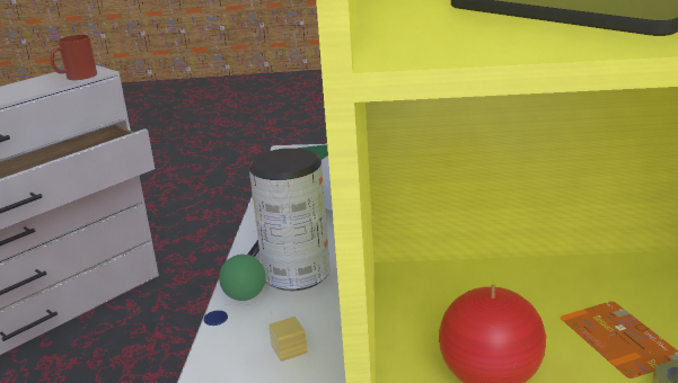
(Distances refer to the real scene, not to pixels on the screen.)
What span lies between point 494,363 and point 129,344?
1.59 meters

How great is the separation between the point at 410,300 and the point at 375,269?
0.06m

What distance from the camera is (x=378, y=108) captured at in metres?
0.65

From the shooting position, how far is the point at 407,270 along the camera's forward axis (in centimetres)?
69.9

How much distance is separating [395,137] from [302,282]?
6.34 inches

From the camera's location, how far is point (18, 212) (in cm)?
175.0

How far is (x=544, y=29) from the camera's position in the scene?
1.381ft

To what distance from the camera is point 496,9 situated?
0.46 m

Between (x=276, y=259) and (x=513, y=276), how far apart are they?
21.6cm

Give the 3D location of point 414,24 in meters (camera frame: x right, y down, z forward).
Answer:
(0.046, -0.101, 0.453)

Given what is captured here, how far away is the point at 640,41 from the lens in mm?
388

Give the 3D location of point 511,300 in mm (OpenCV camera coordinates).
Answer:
(121, 76, 525)

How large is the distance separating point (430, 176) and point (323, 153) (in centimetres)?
28.9

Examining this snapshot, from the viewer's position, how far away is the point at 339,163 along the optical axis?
389 mm

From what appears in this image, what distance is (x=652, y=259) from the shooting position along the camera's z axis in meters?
0.69

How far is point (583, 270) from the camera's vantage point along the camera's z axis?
67.9 cm

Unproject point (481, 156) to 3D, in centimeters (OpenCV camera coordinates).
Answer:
(12.6, -3.2, 66.5)
